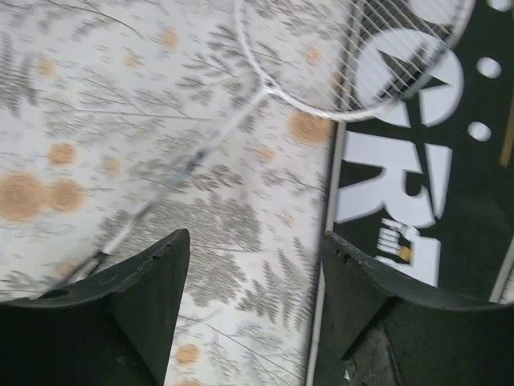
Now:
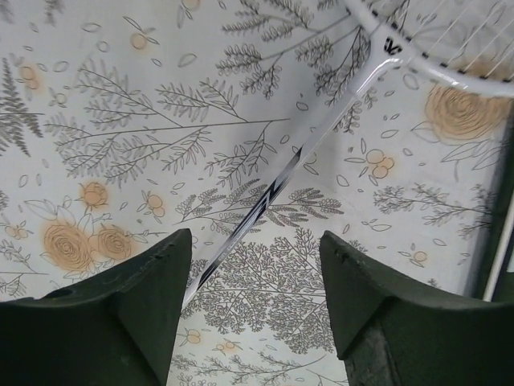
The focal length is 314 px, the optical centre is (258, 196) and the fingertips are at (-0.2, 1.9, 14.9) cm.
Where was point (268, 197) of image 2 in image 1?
[191, 166]
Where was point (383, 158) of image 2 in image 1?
[266, 150]
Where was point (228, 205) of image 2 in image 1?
[164, 171]
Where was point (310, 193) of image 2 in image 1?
[221, 168]
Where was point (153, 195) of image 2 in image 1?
[111, 158]
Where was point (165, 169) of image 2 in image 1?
[125, 140]
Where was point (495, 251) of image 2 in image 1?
[326, 217]
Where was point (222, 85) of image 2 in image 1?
[176, 94]
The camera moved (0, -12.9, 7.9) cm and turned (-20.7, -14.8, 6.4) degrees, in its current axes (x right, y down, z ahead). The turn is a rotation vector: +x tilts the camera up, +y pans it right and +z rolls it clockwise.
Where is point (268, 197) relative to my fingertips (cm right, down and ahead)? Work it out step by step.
Match in image 1: (191, 166)
Lens distortion: small
Without the rotation = (191, 166) rotated by (20.7, 14.8, -6.4) degrees = (261, 48)
Disparity in y = 48 − 197 = -149 px
Pixels from centre = 48 − 196 = -148 px
Depth = (focal length × move down − pixels from centre × move ahead) ÷ disparity = (314 × (-12.9) − (-148) × 7.9) ÷ (-149) = (-4050.6 − (-1169.2)) ÷ (-149) = -2881.4 ÷ (-149) = 19.3 cm
Right of the camera = (x − centre x) × depth ÷ focal length = (268 − 258) × 19.3 ÷ 314 = 0.6 cm
Down from the camera = (y − centre y) × depth ÷ focal length = (197 − 196) × 19.3 ÷ 314 = 0.1 cm
From the fingertips = (right, down, depth) − fingertips = (0.6, 0.1, 19.3) − (-0.2, 1.9, 14.9) = (0.8, -1.8, 4.4) cm
Between the fingers? no
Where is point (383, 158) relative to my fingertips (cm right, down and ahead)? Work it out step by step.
Match in image 1: (266, 150)
Lens distortion: small
Without the rotation = (266, 150) rotated by (20.7, 14.8, -6.4) degrees = (344, 10)
Disparity in y = 10 − 158 = -148 px
Pixels from centre = 10 − 196 = -186 px
Depth = (focal length × move down − pixels from centre × move ahead) ÷ disparity = (314 × (-12.9) − (-186) × 7.9) ÷ (-148) = (-4050.6 − (-1469.4)) ÷ (-148) = -2581.2 ÷ (-148) = 17.4 cm
Right of the camera = (x − centre x) × depth ÷ focal length = (383 − 258) × 17.4 ÷ 314 = 6.9 cm
Down from the camera = (y − centre y) × depth ÷ focal length = (158 − 196) × 17.4 ÷ 314 = -2.1 cm
From the fingertips = (right, down, depth) − fingertips = (6.9, -2.1, 17.4) − (-0.2, 1.9, 14.9) = (7.1, -4.0, 2.5) cm
Between the fingers? no
